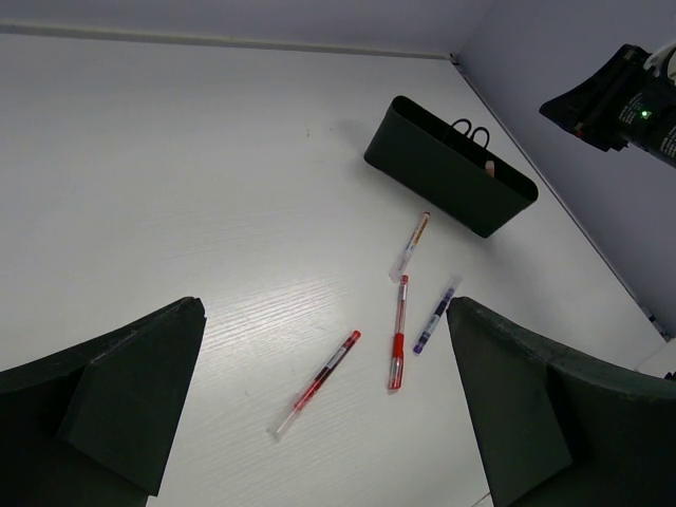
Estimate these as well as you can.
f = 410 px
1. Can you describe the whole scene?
Several pens lie on a white surface, near a dark open container that holds a few items, including something with two black loops. Two dark gripper fingers reach in from the bottom corners, and another dark device with a small green light is at the upper right. Plain pale walls stand behind the surface.
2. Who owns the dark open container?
The photo can't show that
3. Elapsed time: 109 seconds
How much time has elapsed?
109 seconds
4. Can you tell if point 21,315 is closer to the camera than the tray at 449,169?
yes
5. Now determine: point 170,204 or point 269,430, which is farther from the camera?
Point 170,204 is more distant.
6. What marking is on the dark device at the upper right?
Small pale lettering
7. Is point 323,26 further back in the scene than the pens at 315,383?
yes
